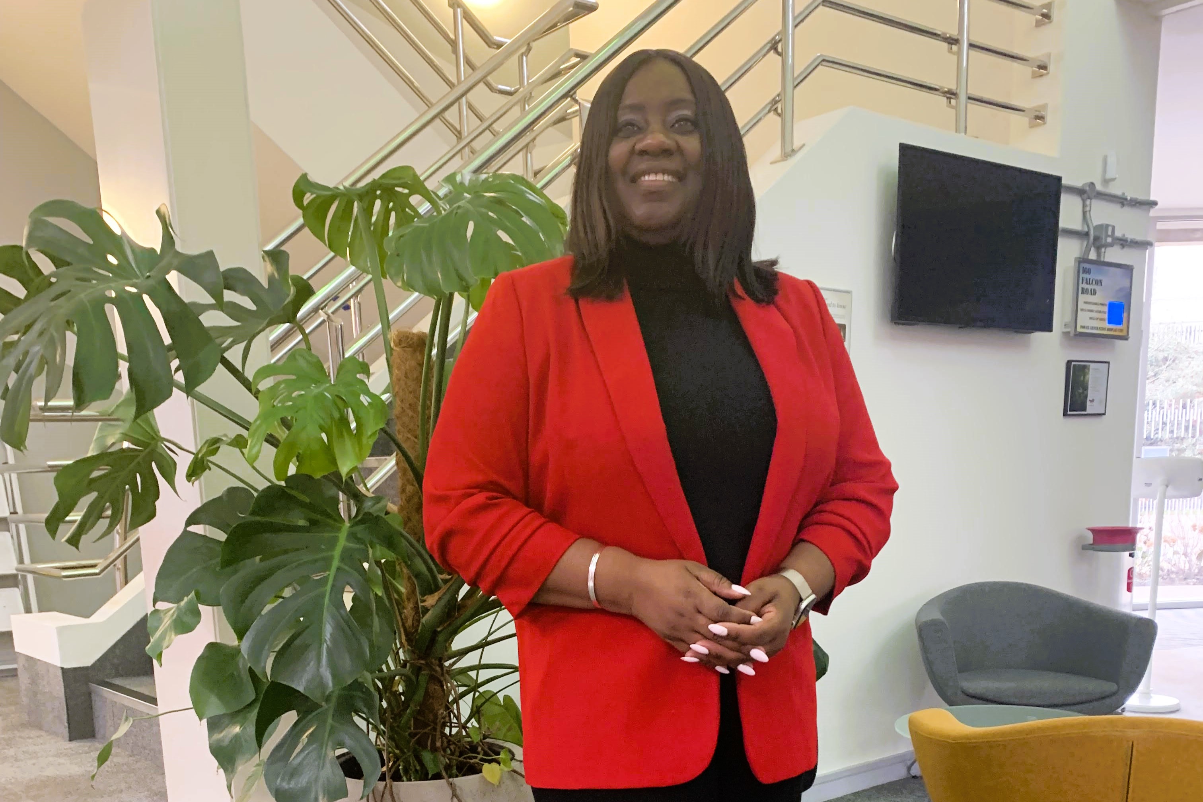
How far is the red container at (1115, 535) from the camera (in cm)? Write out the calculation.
Endpoints: (1087, 527), (1144, 527)
True size ≈ 25.3 cm
Apparent size = 1144 - 1087 = 57 px
Focal length ≈ 820 px
Distance = focal length · true size / apparent size = 820 · 25.3 / 57 = 364.0 cm
